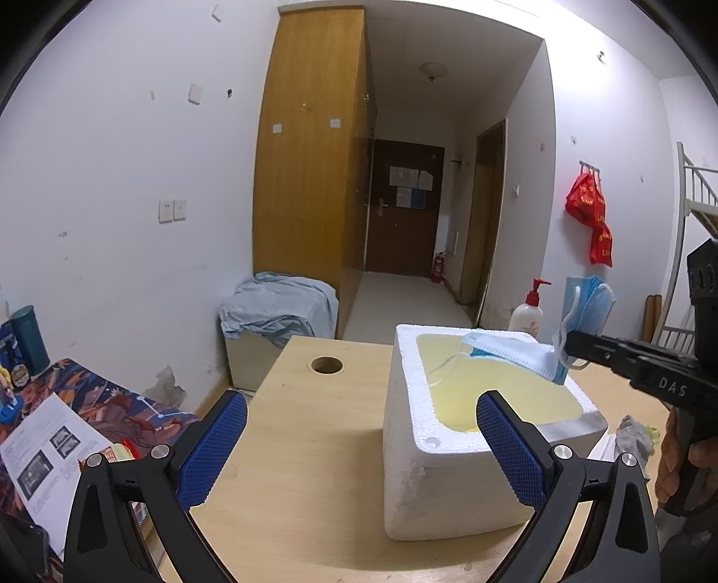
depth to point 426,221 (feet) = 12.8
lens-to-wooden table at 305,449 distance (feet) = 1.1
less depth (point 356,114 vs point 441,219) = point 356,114
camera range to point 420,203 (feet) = 12.5
